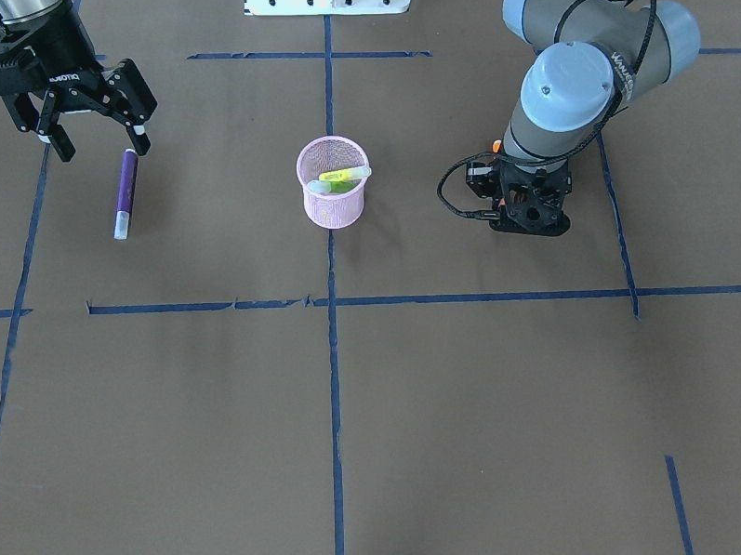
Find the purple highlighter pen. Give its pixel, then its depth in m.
(127, 181), 0.881 m
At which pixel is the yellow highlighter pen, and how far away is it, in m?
(337, 175), 0.842 m
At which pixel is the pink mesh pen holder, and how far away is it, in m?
(321, 155), 0.857 m
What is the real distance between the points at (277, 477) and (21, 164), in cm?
55.5
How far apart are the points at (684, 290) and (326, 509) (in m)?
0.54
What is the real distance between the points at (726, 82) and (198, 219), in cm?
83.5
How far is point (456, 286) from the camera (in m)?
0.85
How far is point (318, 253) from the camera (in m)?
0.86
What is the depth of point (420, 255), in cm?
86.9
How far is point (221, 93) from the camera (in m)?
0.96
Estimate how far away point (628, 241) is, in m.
0.89
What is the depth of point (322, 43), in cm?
100.9
